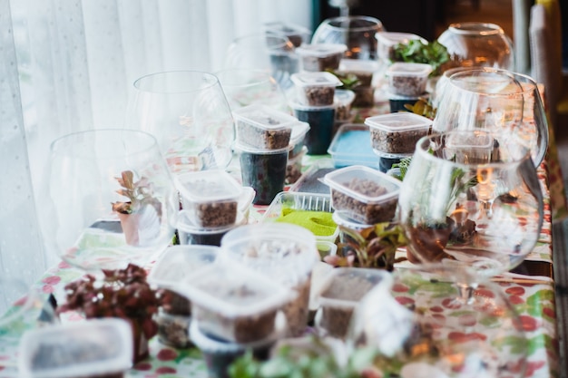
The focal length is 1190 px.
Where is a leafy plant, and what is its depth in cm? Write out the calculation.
Pixel: (369, 247)
Edge pixels: (324, 257), (405, 238)
Size in the image = √((405 − 324)² + (257 − 238)²) = 83 px
Real size ≈ 10.6 cm
Depth = focal length × real size ÷ size in the image = 1190 × 10.6 ÷ 83 = 152.0 cm
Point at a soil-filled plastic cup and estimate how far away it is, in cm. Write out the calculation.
Pixel: (278, 261)
Edge pixels: (249, 225), (308, 310)
Size in the image = √((308 − 249)² + (310 − 225)²) = 103 px
Real size ≈ 12.2 cm
Depth = focal length × real size ÷ size in the image = 1190 × 12.2 ÷ 103 = 141.0 cm
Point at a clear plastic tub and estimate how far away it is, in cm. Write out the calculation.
Pixel: (235, 302)
Edge pixels: (180, 288), (279, 310)
Size in the image = √((279 − 180)² + (310 − 288)²) = 101 px
Real size ≈ 11.1 cm
Depth = focal length × real size ÷ size in the image = 1190 × 11.1 ÷ 101 = 130.8 cm
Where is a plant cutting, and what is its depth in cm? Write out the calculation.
Pixel: (118, 302)
Edge pixels: (71, 282), (157, 324)
Size in the image = √((157 − 71)² + (324 − 282)²) = 96 px
Real size ≈ 11.3 cm
Depth = focal length × real size ÷ size in the image = 1190 × 11.3 ÷ 96 = 140.1 cm
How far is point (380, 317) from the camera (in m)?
1.252
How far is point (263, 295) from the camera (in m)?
1.294
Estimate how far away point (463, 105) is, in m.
1.766
